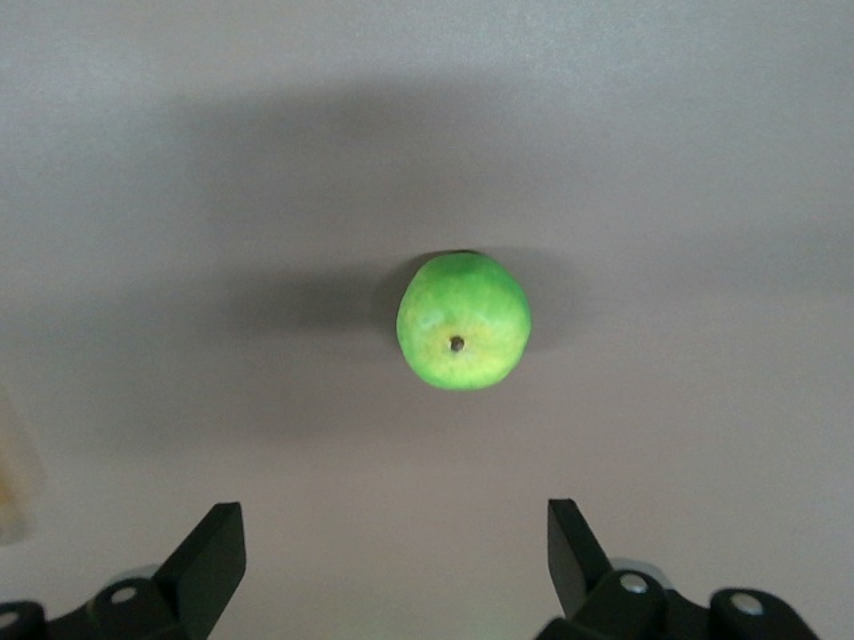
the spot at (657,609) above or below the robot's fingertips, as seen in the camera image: Below
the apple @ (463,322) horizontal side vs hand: Right
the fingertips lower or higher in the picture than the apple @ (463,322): Lower
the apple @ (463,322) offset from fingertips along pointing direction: 0.125 m
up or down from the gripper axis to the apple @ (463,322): Up
